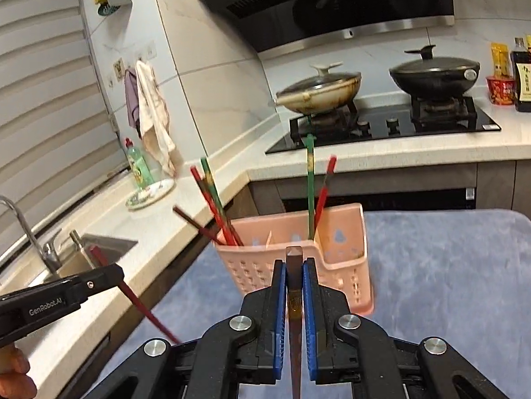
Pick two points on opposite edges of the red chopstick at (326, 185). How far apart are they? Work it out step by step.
Real size ≈ 9.0 cm
Edge pixels: (314, 227), (335, 155)
Size in pixels = √((335 − 314)² + (227 − 155)²) = 75 px
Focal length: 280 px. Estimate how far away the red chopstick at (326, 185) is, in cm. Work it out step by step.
Depth = focal length × real size ÷ size in pixels = 280 × 9.0 ÷ 75 = 33.6 cm
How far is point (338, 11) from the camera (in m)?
0.91
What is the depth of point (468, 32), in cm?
84.1
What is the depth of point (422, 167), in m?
0.67
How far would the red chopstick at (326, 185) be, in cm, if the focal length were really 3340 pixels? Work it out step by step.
Depth = focal length × real size ÷ size in pixels = 3340 × 9.0 ÷ 75 = 400.8 cm
